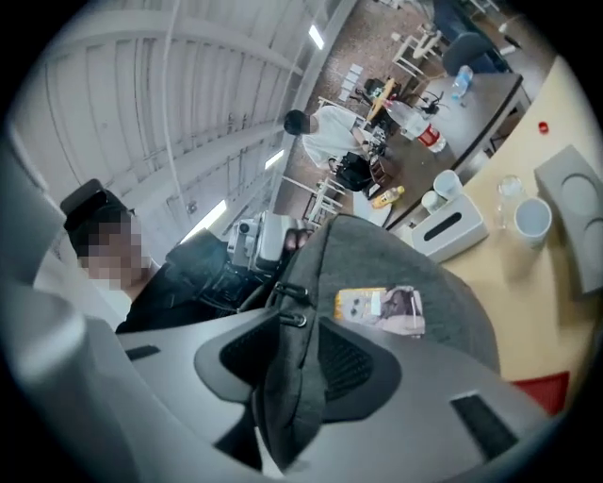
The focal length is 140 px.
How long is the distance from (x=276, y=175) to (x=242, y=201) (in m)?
1.320

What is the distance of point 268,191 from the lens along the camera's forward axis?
407.7 cm

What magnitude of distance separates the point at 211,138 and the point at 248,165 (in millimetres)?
1423

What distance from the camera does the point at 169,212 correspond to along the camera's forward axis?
5.153 feet

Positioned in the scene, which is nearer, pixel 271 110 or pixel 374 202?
pixel 374 202

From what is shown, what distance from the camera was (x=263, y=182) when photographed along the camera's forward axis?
12.691 feet

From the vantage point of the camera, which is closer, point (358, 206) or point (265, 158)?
point (358, 206)

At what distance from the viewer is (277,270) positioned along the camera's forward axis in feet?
0.487

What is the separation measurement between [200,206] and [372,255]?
116.93 inches

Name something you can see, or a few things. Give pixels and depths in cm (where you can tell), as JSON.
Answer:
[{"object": "small metal zip pull rings", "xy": [294, 319]}, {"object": "yellow-and-photo card tag", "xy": [380, 308], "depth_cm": 8.8}]

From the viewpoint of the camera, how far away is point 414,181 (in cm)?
53.4

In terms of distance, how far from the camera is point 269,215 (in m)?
0.164

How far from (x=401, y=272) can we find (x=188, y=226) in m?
2.908

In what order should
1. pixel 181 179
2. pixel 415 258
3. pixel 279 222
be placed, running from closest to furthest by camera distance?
pixel 415 258 < pixel 279 222 < pixel 181 179

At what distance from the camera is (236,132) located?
84.83 inches

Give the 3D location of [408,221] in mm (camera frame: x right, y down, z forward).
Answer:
(502, -80, 563)

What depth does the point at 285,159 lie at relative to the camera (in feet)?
12.473

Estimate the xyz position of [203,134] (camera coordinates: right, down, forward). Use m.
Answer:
(-1.413, -1.530, 1.569)
